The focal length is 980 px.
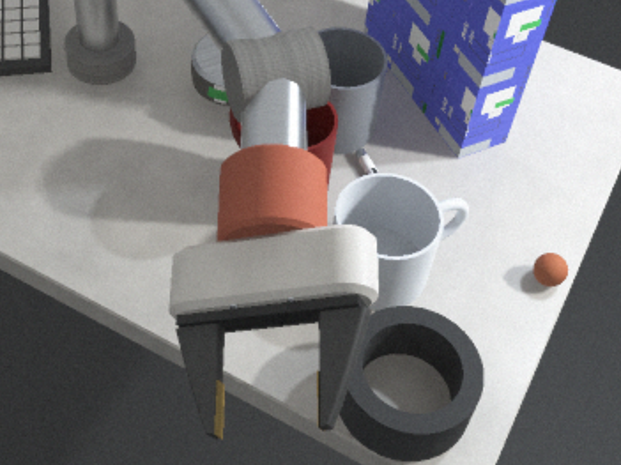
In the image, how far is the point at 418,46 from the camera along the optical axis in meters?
0.935

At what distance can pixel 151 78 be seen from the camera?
969 mm

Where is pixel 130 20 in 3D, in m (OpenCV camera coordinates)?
(-0.192, -0.226, 1.018)

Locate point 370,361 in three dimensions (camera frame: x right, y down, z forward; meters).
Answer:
(0.048, 0.104, 0.798)

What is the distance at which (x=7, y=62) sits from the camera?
947mm

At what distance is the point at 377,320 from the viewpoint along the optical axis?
76.7 centimetres

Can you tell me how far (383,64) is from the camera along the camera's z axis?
894mm

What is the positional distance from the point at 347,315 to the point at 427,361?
284mm

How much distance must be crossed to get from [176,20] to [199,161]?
20.0 centimetres

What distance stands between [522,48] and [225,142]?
287 mm

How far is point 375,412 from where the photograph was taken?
0.720m

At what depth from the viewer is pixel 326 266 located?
0.536 m

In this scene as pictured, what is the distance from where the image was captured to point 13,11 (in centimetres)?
98.7

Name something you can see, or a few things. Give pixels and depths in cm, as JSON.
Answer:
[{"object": "mug", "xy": [398, 230], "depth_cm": 87.3}, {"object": "ball", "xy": [551, 269], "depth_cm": 83.8}]
